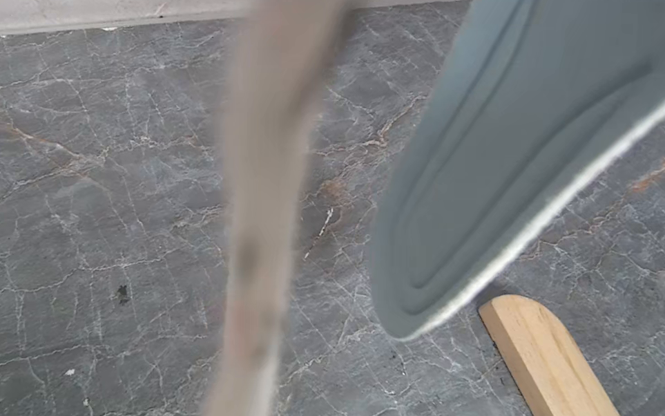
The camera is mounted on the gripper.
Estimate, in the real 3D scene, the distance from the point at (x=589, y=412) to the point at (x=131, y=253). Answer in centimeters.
21.2 cm
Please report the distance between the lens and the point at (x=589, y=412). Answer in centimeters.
22.2 cm
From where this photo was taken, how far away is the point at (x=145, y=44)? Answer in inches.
11.0 in
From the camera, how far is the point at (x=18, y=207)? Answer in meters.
0.204 m
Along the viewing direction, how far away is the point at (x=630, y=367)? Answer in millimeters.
258 mm
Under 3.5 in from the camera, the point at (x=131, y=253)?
no
